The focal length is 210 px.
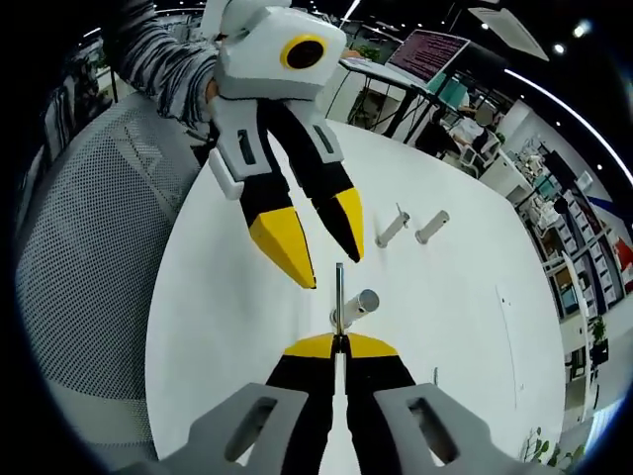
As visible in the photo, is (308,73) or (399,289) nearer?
(308,73)

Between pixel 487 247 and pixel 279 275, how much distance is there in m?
0.468

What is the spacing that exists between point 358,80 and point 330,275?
1.829 meters

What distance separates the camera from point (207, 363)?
0.144m

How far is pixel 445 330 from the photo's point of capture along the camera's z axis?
9.53 inches

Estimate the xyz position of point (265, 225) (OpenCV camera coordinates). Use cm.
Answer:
(-3.1, -0.8, 9.8)

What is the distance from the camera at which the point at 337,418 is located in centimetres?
15.0

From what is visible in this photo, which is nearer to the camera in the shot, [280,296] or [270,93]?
[270,93]

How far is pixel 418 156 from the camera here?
52.7 cm

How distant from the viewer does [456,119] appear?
6.126 ft

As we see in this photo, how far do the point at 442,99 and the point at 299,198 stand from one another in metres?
1.723

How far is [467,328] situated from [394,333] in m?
0.147

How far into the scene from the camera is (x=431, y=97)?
127.0 centimetres

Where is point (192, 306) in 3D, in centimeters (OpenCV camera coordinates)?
(-13.5, 6.4, 16.8)

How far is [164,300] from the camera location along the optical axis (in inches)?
6.25

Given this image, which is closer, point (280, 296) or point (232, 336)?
point (232, 336)

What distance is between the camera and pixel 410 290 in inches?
10.28

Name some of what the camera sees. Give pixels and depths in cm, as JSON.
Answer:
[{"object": "cotter pin", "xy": [339, 291], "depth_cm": 13.0}]
